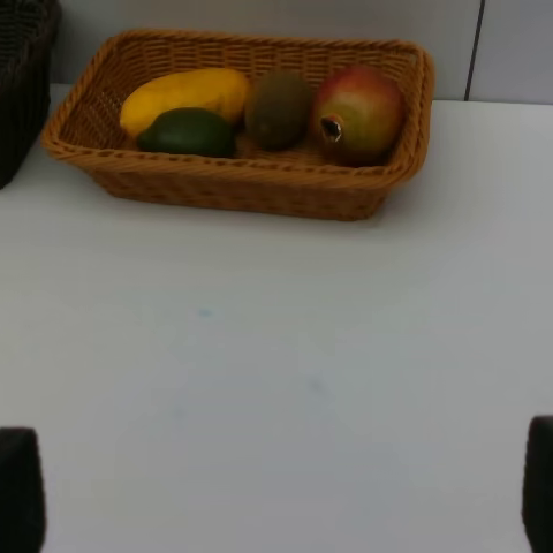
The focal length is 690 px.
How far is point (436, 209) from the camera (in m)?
0.558
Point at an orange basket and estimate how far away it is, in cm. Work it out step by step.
Position in the image: (240, 186)
Edges: (51, 115), (428, 133)
Span in the image = √((428 - 51)² + (133 - 115)²) = 377 px
Physical span ≈ 29.7 cm
Depth = focal length · physical span / span in the image = 690 · 29.7 / 377 = 54.4 cm
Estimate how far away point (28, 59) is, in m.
0.582
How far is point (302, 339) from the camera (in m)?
0.478
